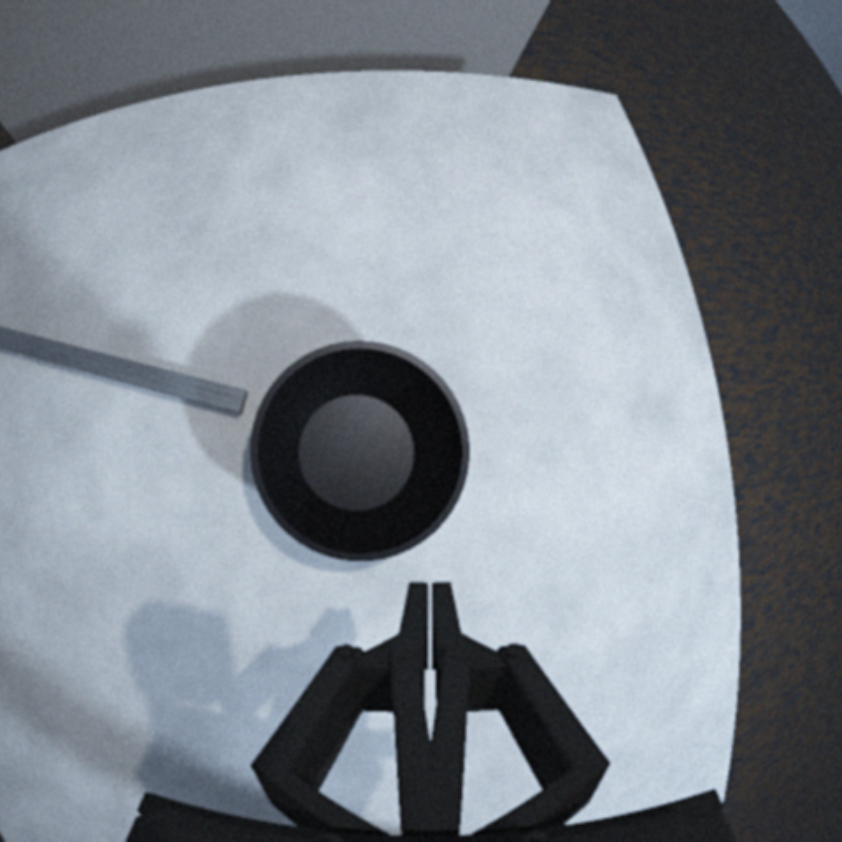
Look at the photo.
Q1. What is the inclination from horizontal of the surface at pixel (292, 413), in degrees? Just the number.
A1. 58

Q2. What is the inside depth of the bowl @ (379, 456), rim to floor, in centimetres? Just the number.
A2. 3.8

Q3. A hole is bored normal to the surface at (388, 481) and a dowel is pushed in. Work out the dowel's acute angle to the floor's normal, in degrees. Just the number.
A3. 0

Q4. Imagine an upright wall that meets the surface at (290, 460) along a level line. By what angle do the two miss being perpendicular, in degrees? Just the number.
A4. 53

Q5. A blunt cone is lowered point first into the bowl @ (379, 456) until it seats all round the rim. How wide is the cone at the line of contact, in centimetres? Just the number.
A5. 10.4

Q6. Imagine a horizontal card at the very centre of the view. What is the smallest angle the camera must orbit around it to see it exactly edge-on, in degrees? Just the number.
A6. 77

